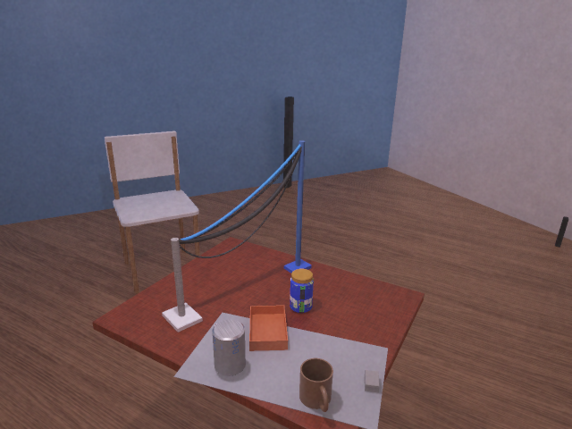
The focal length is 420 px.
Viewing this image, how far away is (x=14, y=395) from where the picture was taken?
1765 mm

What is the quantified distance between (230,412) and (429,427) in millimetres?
798

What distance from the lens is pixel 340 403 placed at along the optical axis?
0.904 m

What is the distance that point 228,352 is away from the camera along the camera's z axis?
0.939m

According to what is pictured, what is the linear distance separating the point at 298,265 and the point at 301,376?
1.825ft

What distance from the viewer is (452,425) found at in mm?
1667

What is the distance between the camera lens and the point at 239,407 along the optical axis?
1.727 m

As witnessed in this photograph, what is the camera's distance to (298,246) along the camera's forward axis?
138.3cm

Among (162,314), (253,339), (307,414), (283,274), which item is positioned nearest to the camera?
(307,414)

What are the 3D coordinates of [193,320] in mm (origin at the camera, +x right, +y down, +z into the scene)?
(-251, 287, 1136)

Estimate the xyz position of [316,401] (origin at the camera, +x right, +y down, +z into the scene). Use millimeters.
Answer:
(65, 394, 881)

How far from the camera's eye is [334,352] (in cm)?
105.0

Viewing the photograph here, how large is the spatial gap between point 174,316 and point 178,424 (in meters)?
0.751

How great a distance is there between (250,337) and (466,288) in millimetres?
1929

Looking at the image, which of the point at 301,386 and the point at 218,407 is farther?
the point at 218,407

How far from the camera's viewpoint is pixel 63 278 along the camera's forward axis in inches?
102.67

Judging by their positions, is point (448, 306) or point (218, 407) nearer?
point (218, 407)
